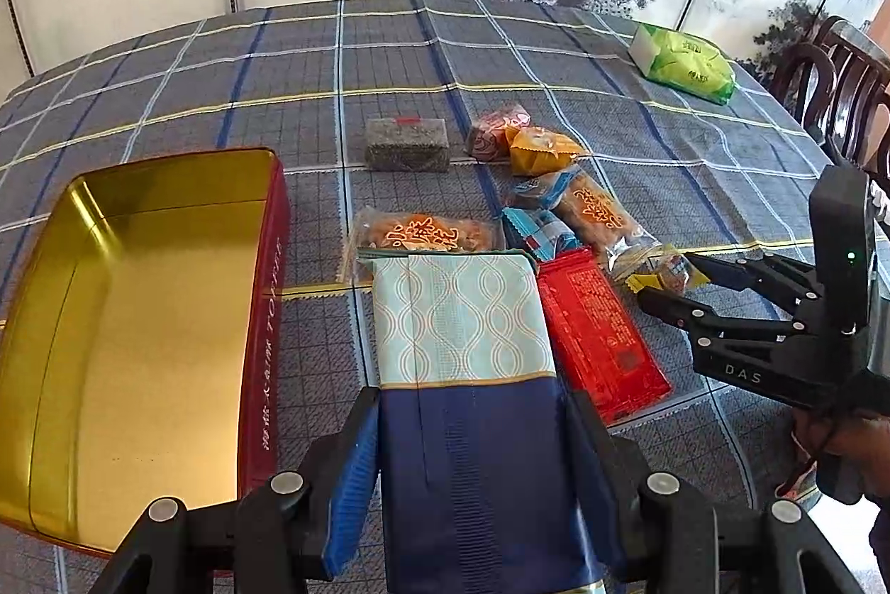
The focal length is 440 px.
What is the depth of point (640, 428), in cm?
23.0
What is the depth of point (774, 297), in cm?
24.3
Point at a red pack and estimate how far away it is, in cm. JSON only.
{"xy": [603, 355], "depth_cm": 24.0}
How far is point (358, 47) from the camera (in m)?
0.423
